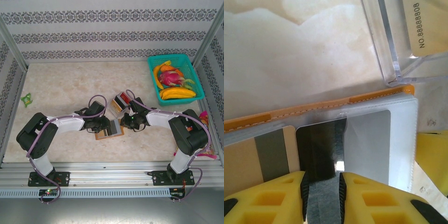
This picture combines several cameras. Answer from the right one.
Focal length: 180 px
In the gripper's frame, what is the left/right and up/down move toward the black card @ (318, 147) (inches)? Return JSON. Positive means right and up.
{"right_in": -0.1, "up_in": 0.6}

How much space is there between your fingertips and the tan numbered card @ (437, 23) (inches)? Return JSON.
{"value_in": 4.1}

